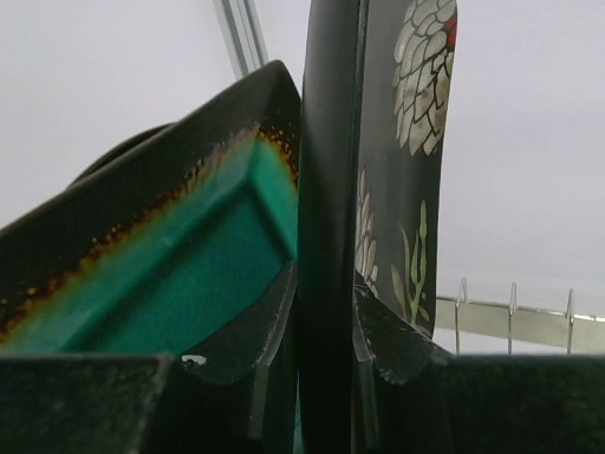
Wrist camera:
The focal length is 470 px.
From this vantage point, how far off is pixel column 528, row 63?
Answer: 38.5 centimetres
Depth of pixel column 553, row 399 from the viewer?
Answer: 3.1 centimetres
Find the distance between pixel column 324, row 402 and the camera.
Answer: 10.2 centimetres
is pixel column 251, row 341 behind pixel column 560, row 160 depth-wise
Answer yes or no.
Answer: no
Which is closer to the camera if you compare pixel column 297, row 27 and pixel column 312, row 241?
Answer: pixel column 312, row 241
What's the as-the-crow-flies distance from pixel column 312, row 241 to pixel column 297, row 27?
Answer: 41.2 centimetres
